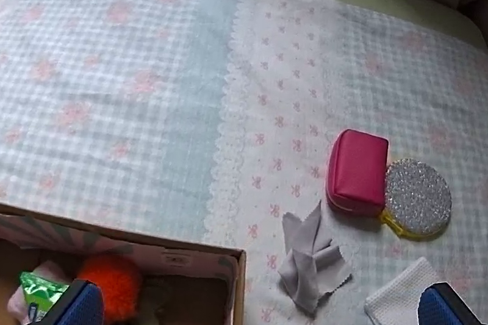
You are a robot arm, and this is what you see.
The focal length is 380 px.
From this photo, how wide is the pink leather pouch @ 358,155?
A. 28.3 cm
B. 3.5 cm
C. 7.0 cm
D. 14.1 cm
C.
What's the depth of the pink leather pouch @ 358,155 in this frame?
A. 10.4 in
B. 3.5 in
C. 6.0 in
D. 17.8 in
D.
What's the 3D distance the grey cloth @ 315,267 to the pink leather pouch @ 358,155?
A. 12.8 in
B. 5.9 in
B.
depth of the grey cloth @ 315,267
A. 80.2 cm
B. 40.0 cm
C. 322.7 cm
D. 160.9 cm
B.
